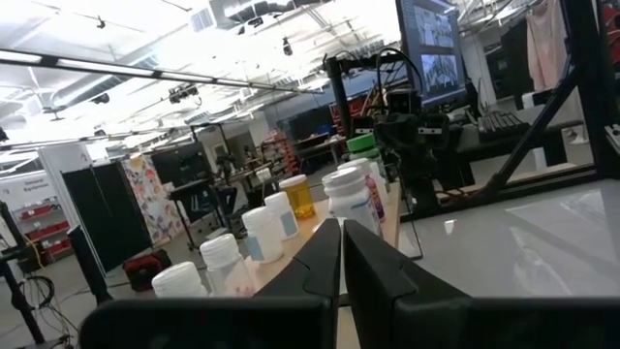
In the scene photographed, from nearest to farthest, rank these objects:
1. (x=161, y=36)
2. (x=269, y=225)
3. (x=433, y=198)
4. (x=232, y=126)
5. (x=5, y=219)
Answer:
(x=269, y=225) → (x=433, y=198) → (x=5, y=219) → (x=161, y=36) → (x=232, y=126)

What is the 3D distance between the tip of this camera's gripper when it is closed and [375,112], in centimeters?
47.8

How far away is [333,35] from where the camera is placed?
465.6 centimetres

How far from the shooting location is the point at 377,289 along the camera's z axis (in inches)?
2.60

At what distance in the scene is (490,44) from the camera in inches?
142.61

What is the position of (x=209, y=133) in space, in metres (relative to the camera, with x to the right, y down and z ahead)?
(-1.528, -0.653, 4.645)

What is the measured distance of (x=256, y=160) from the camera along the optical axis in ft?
15.391

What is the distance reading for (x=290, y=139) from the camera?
15.463 feet

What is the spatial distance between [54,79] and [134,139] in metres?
1.202

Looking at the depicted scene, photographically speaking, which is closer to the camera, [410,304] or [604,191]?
[410,304]

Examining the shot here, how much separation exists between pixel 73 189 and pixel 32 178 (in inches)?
19.63

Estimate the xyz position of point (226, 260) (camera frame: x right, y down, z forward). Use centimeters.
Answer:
(-8.0, 7.7, 29.1)

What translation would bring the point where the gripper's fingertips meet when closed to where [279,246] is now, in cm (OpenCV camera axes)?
(-4.8, 5.9, 24.2)

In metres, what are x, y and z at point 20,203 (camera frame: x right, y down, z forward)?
(-3.697, 0.326, 3.929)

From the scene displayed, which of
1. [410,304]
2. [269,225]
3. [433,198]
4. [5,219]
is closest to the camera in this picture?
[410,304]

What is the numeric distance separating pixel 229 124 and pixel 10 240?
9.424ft

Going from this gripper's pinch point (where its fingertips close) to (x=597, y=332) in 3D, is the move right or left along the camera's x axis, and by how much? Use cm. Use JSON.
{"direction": "right", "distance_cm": 2.3}

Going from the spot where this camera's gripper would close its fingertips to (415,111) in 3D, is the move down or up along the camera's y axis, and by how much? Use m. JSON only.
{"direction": "up", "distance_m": 0.138}

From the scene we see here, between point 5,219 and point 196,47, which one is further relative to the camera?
point 196,47

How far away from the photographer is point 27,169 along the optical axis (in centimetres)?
403.7

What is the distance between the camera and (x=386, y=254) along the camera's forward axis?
7.7 cm

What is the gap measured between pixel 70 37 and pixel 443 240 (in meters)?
4.123

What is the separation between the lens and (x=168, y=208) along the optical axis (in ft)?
15.175

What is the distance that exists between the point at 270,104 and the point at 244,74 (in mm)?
600

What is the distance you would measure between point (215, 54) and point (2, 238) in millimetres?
3216

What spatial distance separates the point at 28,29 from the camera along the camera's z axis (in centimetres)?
289.7
